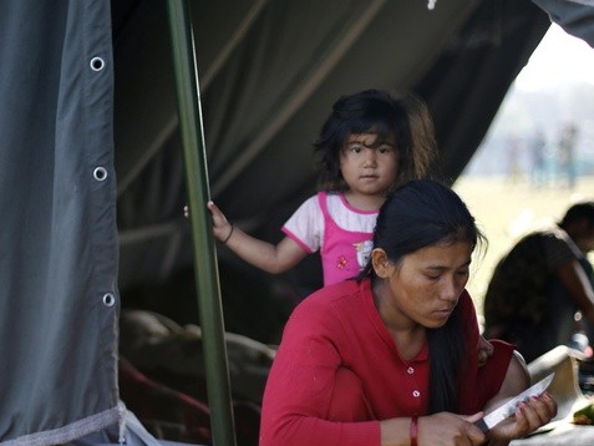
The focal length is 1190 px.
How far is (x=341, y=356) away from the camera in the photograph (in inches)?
117

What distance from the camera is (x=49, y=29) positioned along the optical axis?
3458mm

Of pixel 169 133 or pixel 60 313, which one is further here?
pixel 169 133

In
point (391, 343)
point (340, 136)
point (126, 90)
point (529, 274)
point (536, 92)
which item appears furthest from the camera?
point (536, 92)

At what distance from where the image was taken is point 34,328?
3424 mm

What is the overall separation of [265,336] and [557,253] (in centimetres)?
157

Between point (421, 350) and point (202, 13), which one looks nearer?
point (421, 350)

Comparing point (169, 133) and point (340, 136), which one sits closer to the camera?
point (340, 136)

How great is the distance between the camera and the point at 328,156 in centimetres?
396

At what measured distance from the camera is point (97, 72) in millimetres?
3304

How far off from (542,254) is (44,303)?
10.2 feet

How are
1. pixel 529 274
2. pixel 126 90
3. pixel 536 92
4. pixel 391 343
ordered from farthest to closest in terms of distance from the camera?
pixel 536 92 > pixel 529 274 > pixel 126 90 > pixel 391 343

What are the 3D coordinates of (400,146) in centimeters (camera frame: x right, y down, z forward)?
(33, -25, 385)

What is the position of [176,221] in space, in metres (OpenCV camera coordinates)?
(-0.51, -0.01, 5.07)

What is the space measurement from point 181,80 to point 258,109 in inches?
68.5

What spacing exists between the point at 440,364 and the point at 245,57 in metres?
2.21

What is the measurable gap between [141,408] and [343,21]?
1776mm

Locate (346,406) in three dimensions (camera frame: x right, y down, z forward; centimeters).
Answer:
(12, 45, 295)

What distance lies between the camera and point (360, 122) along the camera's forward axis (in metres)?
3.81

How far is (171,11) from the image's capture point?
3.27m

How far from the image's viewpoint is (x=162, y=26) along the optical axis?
14.9 feet

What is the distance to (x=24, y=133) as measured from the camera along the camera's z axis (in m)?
3.46

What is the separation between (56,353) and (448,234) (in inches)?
45.7
